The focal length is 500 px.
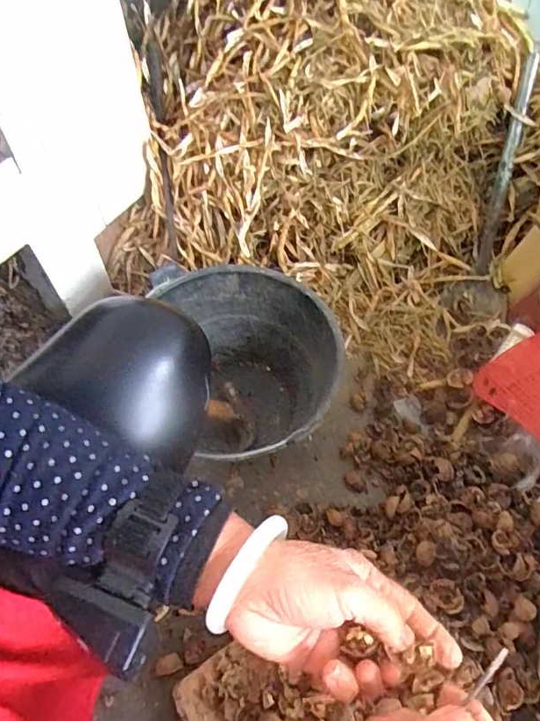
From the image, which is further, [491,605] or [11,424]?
[491,605]

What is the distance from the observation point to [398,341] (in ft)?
2.885

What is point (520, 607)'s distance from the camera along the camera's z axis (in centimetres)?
61.8

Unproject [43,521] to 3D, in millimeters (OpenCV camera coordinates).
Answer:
(-142, 101, 330)

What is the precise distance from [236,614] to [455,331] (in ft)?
2.230

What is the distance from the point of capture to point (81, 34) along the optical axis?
0.809 metres

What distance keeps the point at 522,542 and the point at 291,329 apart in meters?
0.447

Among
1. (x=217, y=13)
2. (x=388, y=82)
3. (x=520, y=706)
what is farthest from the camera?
(x=217, y=13)

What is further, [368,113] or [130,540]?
[368,113]

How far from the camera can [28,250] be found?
76.9 centimetres

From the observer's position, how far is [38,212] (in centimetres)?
77.2

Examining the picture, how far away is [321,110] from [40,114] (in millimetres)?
627

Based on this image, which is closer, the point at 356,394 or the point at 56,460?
the point at 56,460

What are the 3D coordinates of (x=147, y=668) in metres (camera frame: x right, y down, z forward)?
(-0.147, 0.375, 0.636)

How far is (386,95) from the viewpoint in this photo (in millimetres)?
787

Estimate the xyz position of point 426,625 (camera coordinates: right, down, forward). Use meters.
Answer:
(0.100, 0.168, 0.319)

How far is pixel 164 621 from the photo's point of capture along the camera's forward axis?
0.653 m

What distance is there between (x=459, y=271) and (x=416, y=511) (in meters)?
0.438

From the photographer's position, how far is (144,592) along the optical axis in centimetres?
31.9

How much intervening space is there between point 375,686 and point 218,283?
591 millimetres

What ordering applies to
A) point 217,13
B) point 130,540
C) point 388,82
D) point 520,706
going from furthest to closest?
point 217,13, point 388,82, point 520,706, point 130,540

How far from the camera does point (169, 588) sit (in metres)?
0.319

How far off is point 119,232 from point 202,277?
29.8 centimetres
